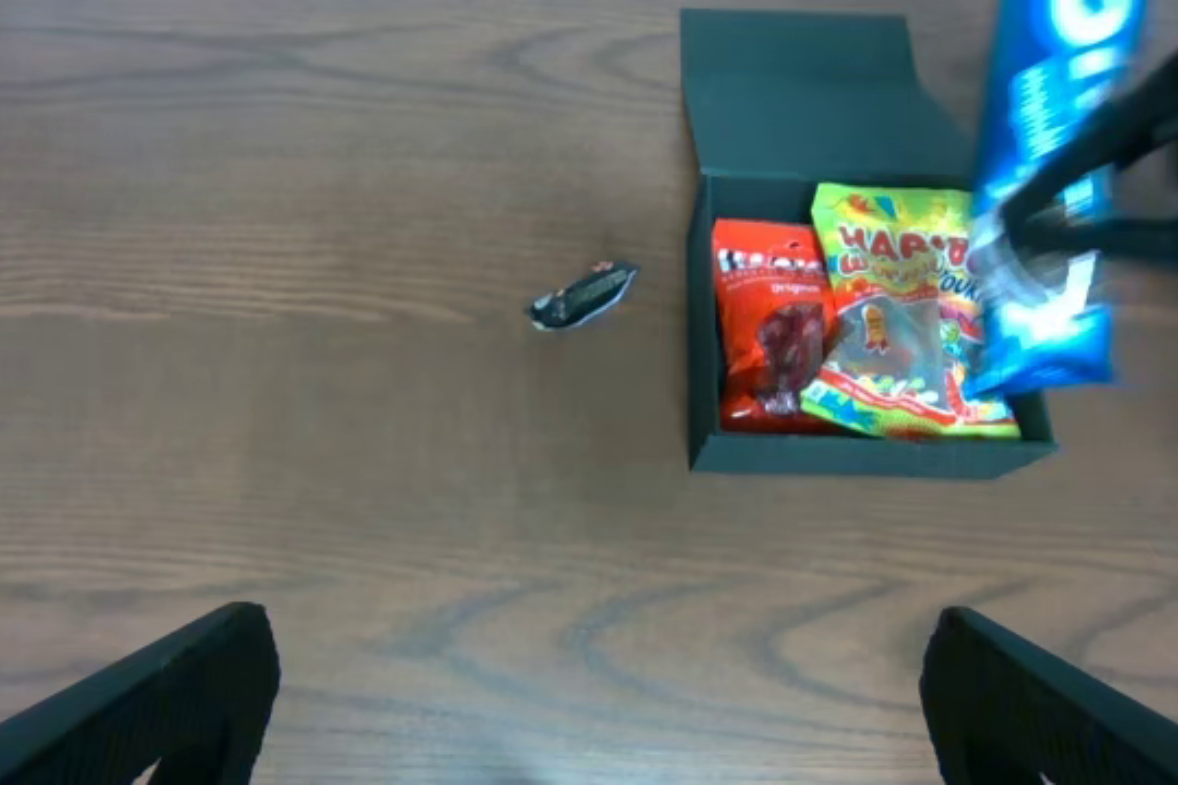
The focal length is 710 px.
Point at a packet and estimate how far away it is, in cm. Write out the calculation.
Pixel: (891, 230)
Opposite edges: (908, 436), (921, 190)
Size in the image = √((921 − 908)² + (436 − 190)²) = 246 px
Real size ≈ 15.4 cm
Distance from the camera = focal length × real size / size in the image = 710 × 15.4 / 246 = 44.4 cm
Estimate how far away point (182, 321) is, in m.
0.505
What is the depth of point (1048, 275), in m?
0.253
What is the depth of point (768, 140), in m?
0.495
